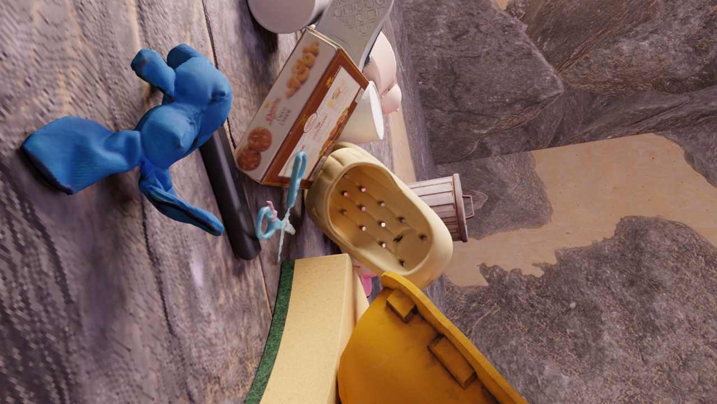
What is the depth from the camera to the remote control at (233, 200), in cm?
45.1
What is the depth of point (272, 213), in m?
0.507
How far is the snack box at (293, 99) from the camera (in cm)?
52.6
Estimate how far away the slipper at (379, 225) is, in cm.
58.1
